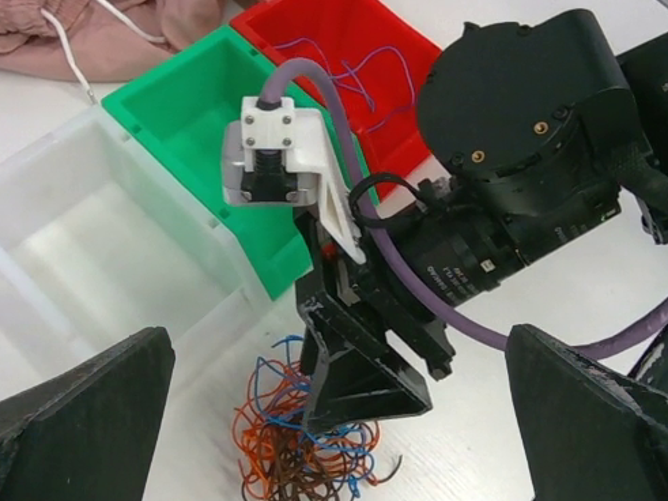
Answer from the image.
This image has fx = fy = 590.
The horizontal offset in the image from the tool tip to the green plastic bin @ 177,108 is 131 millimeters left.
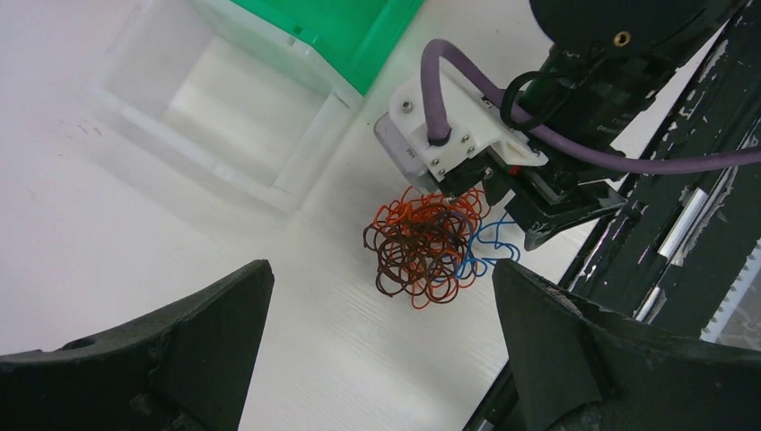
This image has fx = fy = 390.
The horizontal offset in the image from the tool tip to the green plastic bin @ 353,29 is 28 millimeters left.
